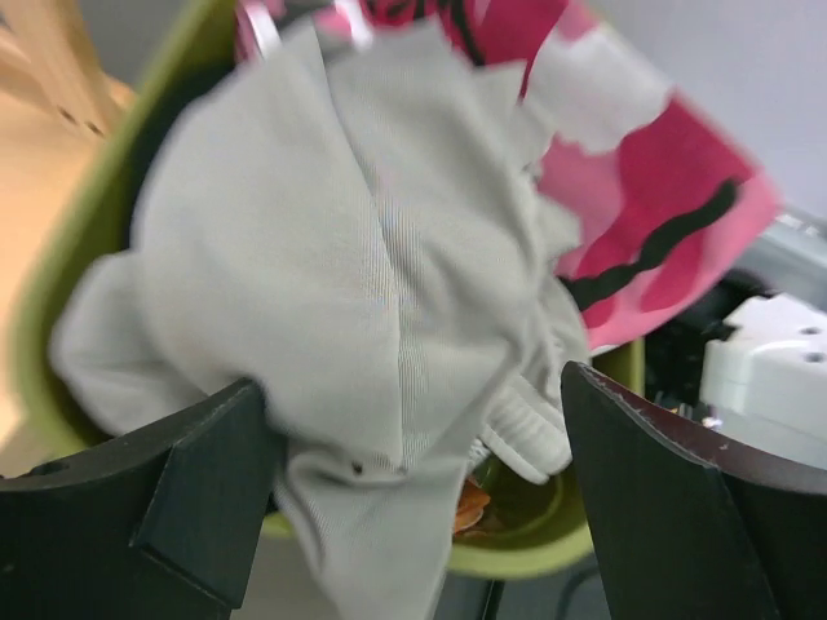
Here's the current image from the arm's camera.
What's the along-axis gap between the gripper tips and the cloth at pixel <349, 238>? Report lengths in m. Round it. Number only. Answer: 0.05
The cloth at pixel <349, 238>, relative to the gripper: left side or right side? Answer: left
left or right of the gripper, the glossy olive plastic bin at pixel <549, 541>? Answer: right
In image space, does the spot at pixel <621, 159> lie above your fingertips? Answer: yes
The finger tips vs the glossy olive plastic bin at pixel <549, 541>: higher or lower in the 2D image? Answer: higher
